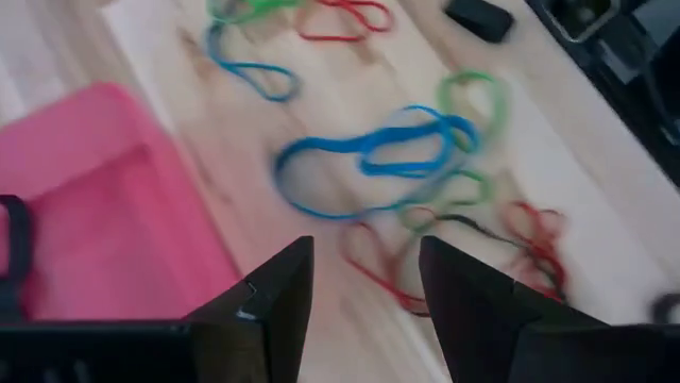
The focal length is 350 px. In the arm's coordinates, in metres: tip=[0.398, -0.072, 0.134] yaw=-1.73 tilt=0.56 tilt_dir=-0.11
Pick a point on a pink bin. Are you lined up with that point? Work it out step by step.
Pink bin: at (133, 260)
Going straight down, the gripper lands at: (362, 263)
Error right in the picture ≈ -0.167 m
Error up in the picture ≈ 0.001 m
Picture right, in the arm's axes = (cos(yaw), sin(yaw)) = (cos(-1.73), sin(-1.73)) = (-0.159, -0.987)
Picture up, in the arm's axes = (-sin(yaw), cos(yaw)) = (0.987, -0.159)
Move = error right × picture right + error up × picture up = -0.167 × (-0.159, -0.987) + 0.001 × (0.987, -0.159) = (0.028, 0.165) m
Goal = tip + move = (0.398, -0.072) + (0.028, 0.165) = (0.426, 0.093) m
Distance to move = √(0.028² + 0.165²) = 0.167 m
Lined up (within 0.02 m)? 0.167 ≥ 0.02, so no
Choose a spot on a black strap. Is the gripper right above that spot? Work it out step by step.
Black strap: at (24, 232)
Going straight down, the gripper lands at: (362, 263)
Error right in the picture ≈ -0.246 m
Error up in the picture ≈ 0.021 m
Picture right, in the arm's axes = (cos(yaw), sin(yaw)) = (cos(-1.73), sin(-1.73)) = (-0.159, -0.987)
Picture up, in the arm's axes = (-sin(yaw), cos(yaw)) = (0.987, -0.159)
Move = error right × picture right + error up × picture up = -0.246 × (-0.159, -0.987) + 0.021 × (0.987, -0.159) = (0.060, 0.239) m
Goal = tip + move = (0.398, -0.072) + (0.060, 0.239) = (0.458, 0.167) m
Distance to move = √(0.060² + 0.239²) = 0.246 m
Lined up (within 0.02 m)? 0.246 ≥ 0.02, so no
